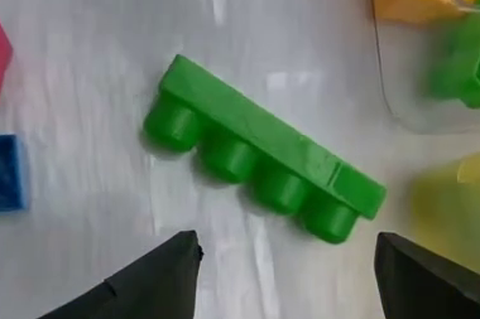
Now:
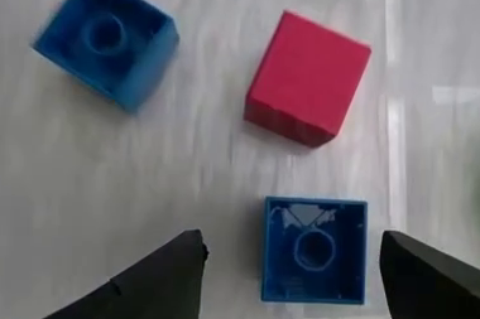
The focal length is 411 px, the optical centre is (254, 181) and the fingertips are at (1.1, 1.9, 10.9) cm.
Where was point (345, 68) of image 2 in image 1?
out of view
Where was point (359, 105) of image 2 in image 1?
[24, 67]
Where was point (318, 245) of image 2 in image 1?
out of view
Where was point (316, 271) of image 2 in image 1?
out of view
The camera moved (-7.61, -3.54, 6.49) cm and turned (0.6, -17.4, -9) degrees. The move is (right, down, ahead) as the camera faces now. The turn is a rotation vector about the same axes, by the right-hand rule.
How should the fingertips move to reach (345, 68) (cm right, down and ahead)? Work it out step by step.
In image 1: out of view, so can't triangulate
Estimated depth ≈ 12.2 cm
Right of the camera = (x − centre x) × depth / focal length = (345 − 254) × 12.2 / 411 = 2.7 cm
Down from the camera = (y − centre y) × depth / focal length = (68 − 181) × 12.2 / 411 = -3.4 cm
From the fingertips = (right, down, depth) − fingertips = (2.7, -3.4, 12.2) − (1.1, 1.9, 10.9) = (1.6, -5.3, 1.3) cm
Between the fingers? no
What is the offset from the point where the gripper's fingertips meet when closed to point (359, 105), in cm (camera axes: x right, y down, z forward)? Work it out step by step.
In image 1: (24, 67)
Lens distortion: small
Without the rotation = (24, 67) rotated by (-0.6, 17.4, 9) degrees = (185, 61)
Shift in x = 185 − 359 = -174 px
Pixels from centre = 185 − 254 = -69 px
Depth = (focal length × move right − pixels from centre × move ahead) / shift = (411 × (-7.61) − (-69) × 6.49) / (-174) = (-3127.71 − (-447.81)) / (-174) = -2679.9 / (-174) = 15.4 cm
Right of the camera = (x − centre x) × depth / focal length = (359 − 254) × 15.4 / 411 = 3.9 cm
Down from the camera = (y − centre y) × depth / focal length = (105 − 181) × 15.4 / 411 = -2.8 cm
From the fingertips = (right, down, depth) − fingertips = (3.9, -2.8, 15.4) − (1.1, 1.9, 10.9) = (2.8, -4.7, 4.5) cm
Between the fingers? no
